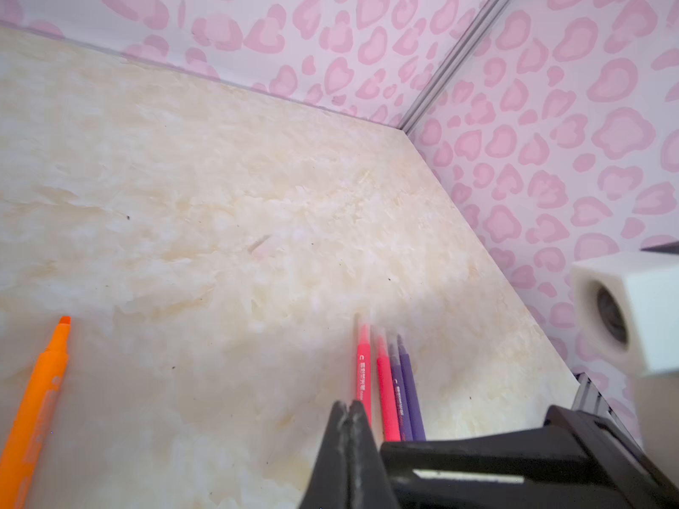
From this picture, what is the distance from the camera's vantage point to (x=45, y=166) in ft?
0.870

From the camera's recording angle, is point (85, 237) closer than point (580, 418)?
No

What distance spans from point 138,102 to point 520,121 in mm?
738

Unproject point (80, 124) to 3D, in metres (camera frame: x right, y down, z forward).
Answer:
(-0.271, -0.128, 0.306)

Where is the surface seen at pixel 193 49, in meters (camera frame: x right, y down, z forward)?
(-0.229, -0.301, 0.454)

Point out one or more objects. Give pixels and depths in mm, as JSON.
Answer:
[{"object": "purple pens", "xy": [410, 387], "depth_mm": 331}, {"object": "pink-red pens", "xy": [363, 378], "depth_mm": 306}]

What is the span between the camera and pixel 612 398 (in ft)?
1.934

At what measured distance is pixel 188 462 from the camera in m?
0.209

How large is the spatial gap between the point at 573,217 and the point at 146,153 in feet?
2.538

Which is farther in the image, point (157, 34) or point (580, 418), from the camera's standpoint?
point (157, 34)

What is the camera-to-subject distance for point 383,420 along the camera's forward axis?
30.3 cm

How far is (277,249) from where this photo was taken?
1.157 ft

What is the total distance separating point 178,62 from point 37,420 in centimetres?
47.3

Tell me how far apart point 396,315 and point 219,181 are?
28.7 centimetres

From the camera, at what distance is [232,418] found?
0.237 metres

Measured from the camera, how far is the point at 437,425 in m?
0.339

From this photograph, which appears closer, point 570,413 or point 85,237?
point 570,413

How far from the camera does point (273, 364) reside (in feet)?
0.909
